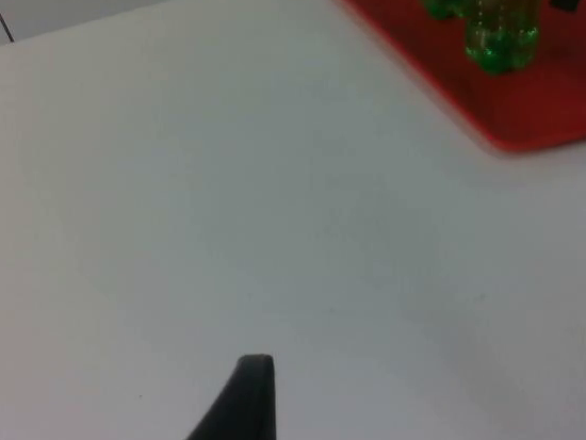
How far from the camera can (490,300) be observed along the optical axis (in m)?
0.447

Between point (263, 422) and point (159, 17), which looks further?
point (159, 17)

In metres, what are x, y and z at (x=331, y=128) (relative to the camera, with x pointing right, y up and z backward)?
(0.034, 0.080, -0.572)

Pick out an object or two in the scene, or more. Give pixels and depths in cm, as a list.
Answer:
- held bottle [502,22]: 55.7 cm
- tray [542,112]: 55.7 cm

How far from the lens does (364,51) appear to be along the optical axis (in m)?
0.638

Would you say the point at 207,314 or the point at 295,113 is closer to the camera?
the point at 207,314

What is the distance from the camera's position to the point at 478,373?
16.30 inches

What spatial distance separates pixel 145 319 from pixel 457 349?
214 millimetres

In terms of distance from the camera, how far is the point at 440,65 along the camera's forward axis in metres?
0.609

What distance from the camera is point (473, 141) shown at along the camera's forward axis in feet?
1.792

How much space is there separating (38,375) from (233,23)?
412 mm

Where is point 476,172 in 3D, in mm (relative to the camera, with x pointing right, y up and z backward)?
(147, 38, -523)

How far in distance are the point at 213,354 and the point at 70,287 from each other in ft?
0.417

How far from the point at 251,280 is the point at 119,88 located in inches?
10.72

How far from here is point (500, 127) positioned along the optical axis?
0.550 metres

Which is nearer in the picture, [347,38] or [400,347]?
[400,347]

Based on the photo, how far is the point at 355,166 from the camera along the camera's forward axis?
540 mm

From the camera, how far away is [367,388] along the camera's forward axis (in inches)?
16.29
